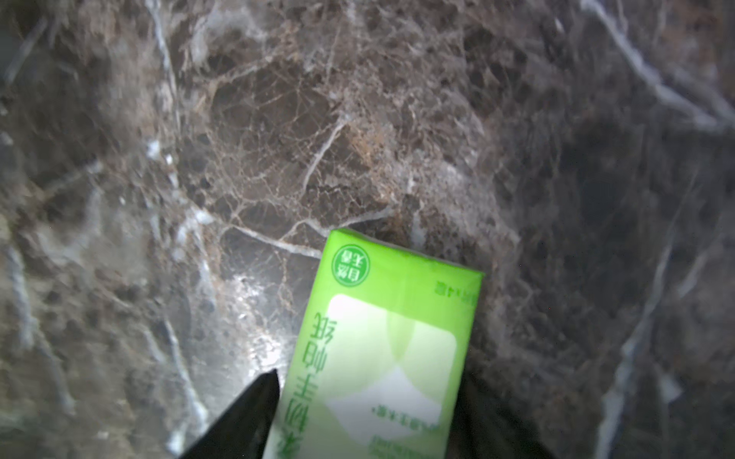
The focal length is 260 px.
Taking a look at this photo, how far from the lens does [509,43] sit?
0.11 meters

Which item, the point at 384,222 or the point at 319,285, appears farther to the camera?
the point at 384,222

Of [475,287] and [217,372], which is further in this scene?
[217,372]

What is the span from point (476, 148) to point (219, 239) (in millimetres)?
118

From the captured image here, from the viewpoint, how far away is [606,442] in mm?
89

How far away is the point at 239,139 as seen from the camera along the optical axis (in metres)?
0.12

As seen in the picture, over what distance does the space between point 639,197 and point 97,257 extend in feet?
0.77

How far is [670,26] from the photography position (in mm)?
104

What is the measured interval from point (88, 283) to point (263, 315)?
0.296 feet

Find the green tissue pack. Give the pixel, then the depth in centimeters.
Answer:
(389, 337), 7.6 centimeters

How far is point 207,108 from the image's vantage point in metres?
0.13

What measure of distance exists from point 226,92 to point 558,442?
0.19m

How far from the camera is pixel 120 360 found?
0.12 metres

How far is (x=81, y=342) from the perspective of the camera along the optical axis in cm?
11.9

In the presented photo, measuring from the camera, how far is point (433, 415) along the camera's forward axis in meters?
0.07

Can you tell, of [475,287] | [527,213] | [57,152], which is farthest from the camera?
[57,152]

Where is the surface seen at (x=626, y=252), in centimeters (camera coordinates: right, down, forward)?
(9.8, 0.6, 9.6)

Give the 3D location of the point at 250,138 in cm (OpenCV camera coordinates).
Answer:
(-5.3, -4.2, 12.1)
